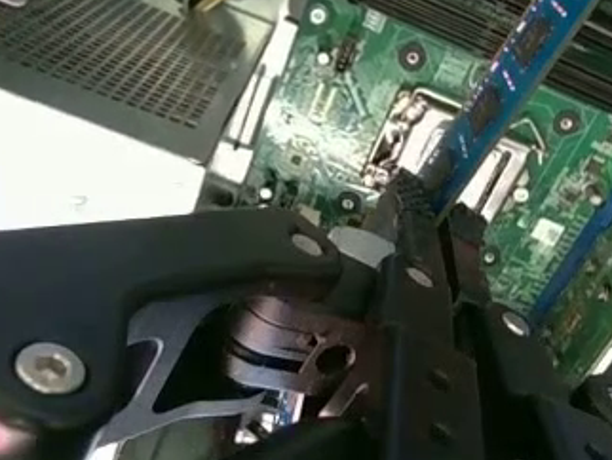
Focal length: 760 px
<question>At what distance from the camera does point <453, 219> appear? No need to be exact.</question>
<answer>6in.</answer>
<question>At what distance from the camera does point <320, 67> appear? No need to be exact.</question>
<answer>13in.</answer>
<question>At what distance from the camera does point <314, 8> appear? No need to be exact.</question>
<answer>13in.</answer>
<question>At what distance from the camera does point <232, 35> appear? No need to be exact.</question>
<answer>12in.</answer>
